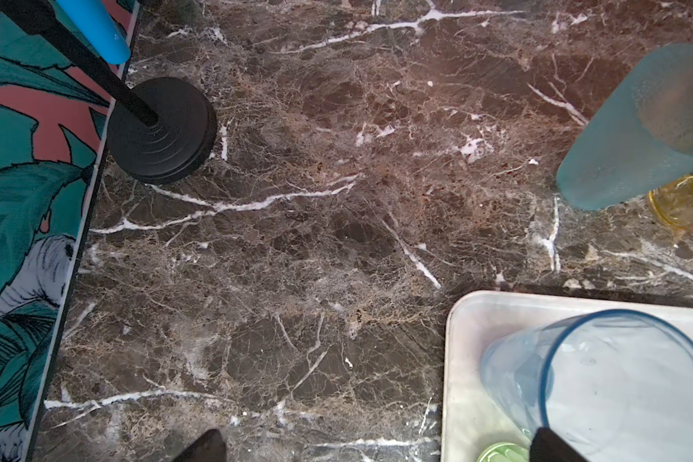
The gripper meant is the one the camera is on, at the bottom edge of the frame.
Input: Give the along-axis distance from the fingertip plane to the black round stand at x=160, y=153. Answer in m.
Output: The black round stand at x=160, y=153 is 0.273 m ahead.
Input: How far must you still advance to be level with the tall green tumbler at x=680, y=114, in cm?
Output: I'd say 15.6 cm.
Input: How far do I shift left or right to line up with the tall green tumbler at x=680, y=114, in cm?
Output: Something like 19.5 cm right.
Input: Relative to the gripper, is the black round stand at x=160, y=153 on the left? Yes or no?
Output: Yes.
